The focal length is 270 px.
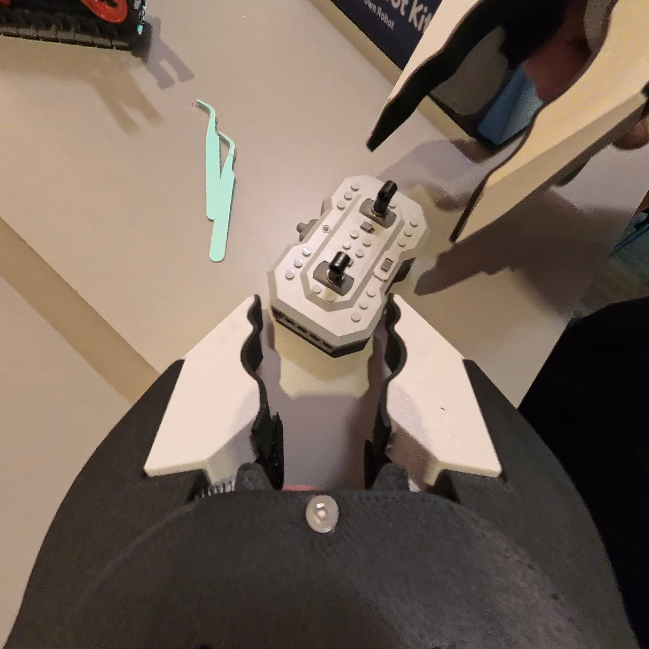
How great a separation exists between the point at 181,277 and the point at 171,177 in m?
0.074

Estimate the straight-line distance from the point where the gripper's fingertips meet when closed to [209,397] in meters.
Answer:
0.089

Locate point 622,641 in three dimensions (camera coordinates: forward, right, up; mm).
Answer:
(39, 43, -46)

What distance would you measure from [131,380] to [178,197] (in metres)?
0.119

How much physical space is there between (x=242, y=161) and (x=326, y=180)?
62 mm

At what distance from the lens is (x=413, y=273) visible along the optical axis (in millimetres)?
189

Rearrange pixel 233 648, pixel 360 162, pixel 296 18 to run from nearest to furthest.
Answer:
pixel 233 648 < pixel 360 162 < pixel 296 18

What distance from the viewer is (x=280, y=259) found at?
145 mm

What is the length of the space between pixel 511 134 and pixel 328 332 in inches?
9.31

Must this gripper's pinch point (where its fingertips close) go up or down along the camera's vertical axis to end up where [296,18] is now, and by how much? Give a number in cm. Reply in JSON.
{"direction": "up", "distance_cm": 25.3}

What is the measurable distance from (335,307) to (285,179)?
0.383 ft

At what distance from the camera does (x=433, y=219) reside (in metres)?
0.203

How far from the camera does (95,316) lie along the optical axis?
15.7 cm

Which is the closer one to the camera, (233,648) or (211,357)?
(233,648)

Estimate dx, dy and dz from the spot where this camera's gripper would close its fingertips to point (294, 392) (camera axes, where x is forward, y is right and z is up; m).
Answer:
(0.007, -0.017, -0.055)

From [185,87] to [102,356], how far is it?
0.204m

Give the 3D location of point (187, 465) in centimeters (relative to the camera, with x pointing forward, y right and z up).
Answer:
(6.1, -3.1, -3.1)

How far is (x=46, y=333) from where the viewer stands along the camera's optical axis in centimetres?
15.2

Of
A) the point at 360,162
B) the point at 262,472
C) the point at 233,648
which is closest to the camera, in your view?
the point at 233,648

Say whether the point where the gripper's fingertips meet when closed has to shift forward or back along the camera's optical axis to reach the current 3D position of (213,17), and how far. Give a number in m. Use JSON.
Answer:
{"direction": "forward", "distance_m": 0.075}

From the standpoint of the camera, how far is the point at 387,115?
144mm

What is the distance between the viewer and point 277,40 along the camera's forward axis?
229 mm

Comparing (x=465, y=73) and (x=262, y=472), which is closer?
(x=262, y=472)

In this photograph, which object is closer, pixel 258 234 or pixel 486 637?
pixel 486 637

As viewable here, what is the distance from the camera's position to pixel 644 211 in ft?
4.619

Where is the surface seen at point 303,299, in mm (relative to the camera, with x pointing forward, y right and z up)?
(137, -11, 13)

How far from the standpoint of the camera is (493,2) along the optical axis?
0.371 ft
